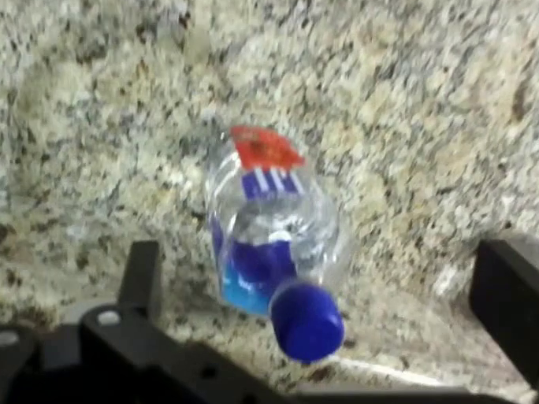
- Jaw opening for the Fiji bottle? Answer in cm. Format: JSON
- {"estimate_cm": 6.8}
